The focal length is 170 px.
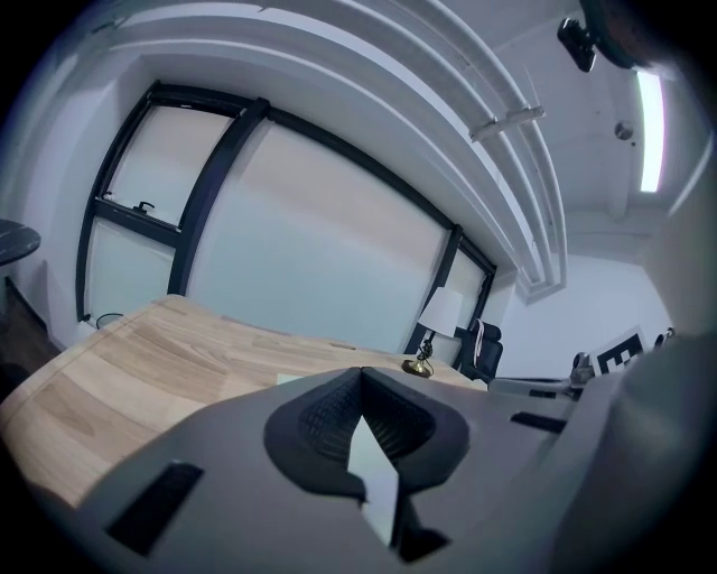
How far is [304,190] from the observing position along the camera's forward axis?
32.52 inches

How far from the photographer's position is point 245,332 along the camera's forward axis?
1.473ft

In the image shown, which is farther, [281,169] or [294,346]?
[281,169]

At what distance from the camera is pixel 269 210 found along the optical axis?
778mm

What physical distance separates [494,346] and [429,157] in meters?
1.732

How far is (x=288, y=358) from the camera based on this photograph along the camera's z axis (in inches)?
16.94

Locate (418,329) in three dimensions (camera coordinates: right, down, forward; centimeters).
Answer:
(47.7, 33.4, 128.5)

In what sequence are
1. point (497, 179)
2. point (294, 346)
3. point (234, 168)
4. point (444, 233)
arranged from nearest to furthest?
point (294, 346), point (234, 168), point (497, 179), point (444, 233)

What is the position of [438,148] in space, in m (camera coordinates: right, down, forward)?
(0.465, -0.806, 0.767)

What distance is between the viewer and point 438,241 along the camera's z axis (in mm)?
1268

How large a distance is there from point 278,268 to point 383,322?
0.776 m

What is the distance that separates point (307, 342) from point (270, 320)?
440 millimetres

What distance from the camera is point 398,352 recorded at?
130.5 cm

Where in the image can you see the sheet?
(375, 477)

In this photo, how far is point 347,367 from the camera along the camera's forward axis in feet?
1.691

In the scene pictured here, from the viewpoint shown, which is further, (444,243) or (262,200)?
(444,243)

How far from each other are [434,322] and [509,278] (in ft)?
5.322

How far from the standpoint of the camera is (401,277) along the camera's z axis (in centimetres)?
118.0
